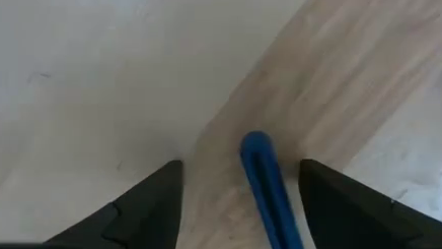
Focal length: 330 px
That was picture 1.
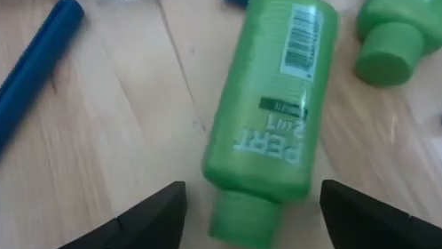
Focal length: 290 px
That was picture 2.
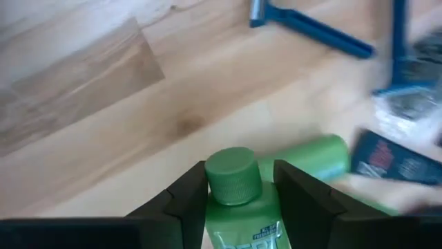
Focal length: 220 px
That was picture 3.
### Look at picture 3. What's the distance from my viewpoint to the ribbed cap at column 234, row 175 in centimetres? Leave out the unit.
8.7

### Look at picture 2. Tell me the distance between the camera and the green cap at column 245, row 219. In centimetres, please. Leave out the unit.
8.6

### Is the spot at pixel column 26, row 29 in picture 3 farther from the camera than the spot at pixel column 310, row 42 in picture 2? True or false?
True.

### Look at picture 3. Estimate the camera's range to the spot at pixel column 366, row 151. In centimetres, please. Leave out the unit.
21.3

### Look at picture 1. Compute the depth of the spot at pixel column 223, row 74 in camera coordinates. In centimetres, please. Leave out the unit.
10.3

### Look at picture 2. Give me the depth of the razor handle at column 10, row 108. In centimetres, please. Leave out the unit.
11.7

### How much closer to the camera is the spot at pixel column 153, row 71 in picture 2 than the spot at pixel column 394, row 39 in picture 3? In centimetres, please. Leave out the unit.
5.3

